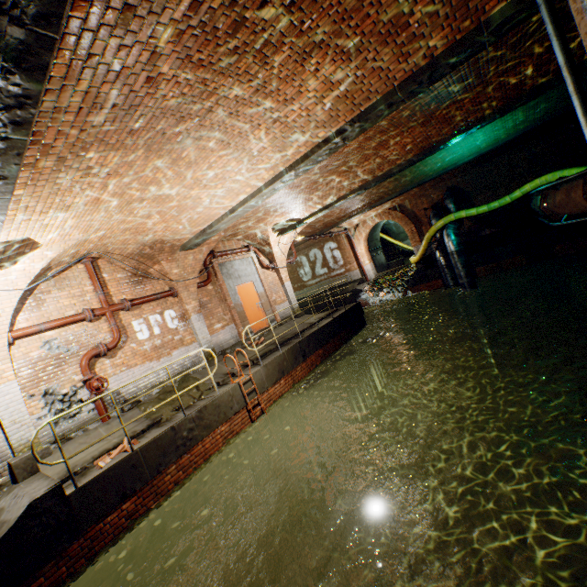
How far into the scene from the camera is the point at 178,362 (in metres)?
9.49

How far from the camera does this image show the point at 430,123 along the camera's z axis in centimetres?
788

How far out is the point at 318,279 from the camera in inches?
957

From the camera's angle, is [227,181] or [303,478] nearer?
[227,181]

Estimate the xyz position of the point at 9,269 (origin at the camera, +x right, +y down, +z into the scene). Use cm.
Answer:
(-590, -50, 610)

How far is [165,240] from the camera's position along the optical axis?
8656 millimetres

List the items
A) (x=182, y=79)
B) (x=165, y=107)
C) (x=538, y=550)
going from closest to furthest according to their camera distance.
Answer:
(x=182, y=79) < (x=165, y=107) < (x=538, y=550)

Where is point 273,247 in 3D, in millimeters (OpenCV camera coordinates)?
(-910, -2137, 13539)

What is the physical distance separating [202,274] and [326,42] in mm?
8137

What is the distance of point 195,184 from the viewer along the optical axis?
6238 millimetres

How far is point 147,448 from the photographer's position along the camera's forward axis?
20.1 feet

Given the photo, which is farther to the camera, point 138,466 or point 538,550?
point 538,550

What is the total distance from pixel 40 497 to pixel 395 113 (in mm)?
9819

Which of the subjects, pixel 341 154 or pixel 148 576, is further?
pixel 341 154

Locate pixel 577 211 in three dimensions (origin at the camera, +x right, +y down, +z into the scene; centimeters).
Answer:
(716, -207, 741)

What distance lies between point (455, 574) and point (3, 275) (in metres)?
11.6

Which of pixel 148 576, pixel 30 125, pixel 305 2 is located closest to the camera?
pixel 30 125

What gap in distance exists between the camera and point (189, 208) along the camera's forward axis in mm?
7176

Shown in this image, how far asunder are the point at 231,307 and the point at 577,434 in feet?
38.6

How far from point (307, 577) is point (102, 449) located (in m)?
5.77

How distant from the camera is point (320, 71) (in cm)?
423

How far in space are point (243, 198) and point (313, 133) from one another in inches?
97.7

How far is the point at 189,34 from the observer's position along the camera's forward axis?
9.65 ft
